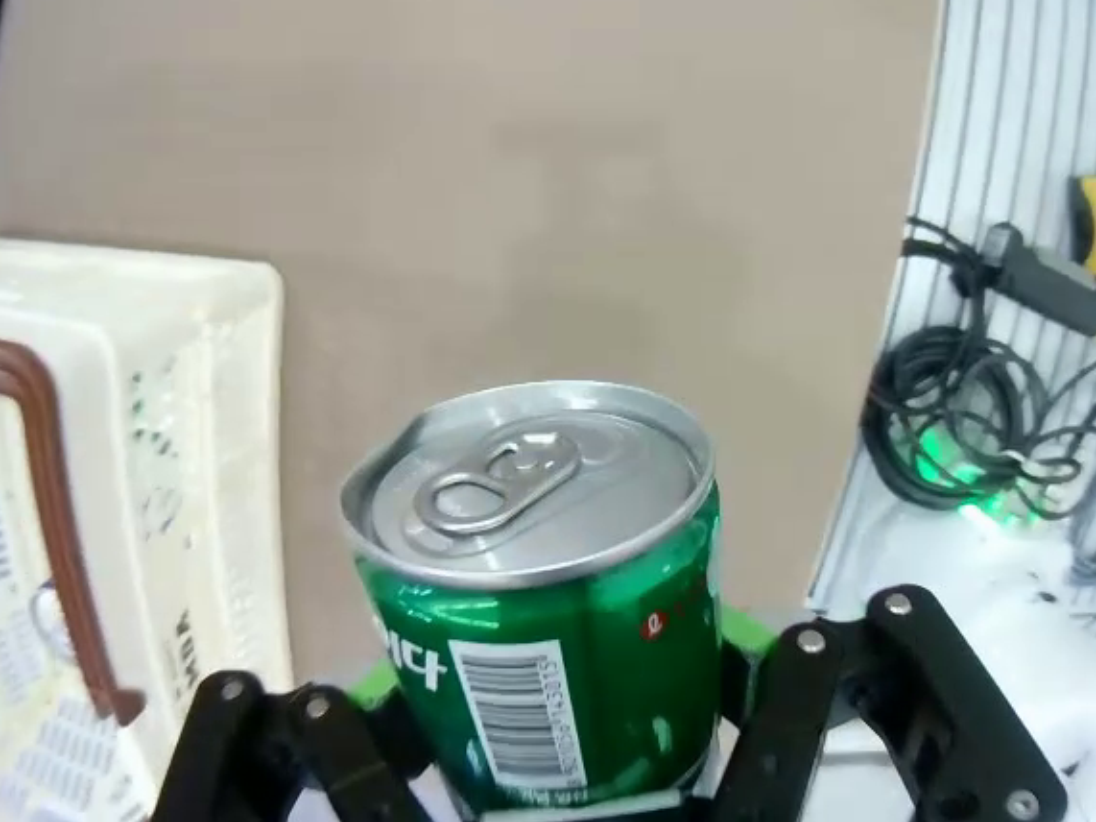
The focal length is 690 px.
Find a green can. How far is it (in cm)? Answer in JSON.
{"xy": [532, 529], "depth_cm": 10.2}
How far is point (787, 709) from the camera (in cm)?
9.5
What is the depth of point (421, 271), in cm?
36.8
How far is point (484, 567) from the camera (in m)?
0.095
